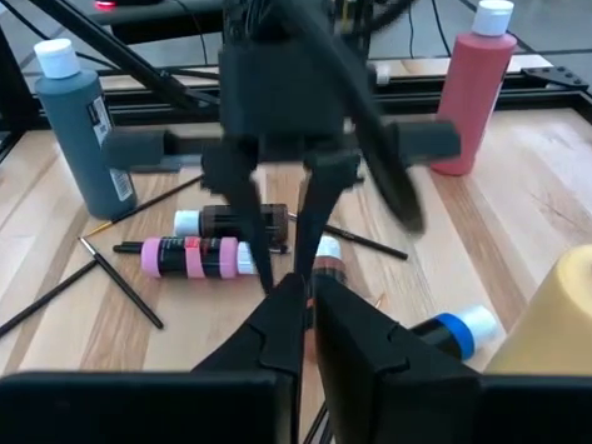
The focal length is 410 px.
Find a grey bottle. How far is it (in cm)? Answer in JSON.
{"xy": [68, 89], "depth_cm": 31.4}
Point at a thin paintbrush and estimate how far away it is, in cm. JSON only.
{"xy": [51, 294], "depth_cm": 33.2}
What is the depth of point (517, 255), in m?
0.348
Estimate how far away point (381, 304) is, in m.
0.317
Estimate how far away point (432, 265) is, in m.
0.344
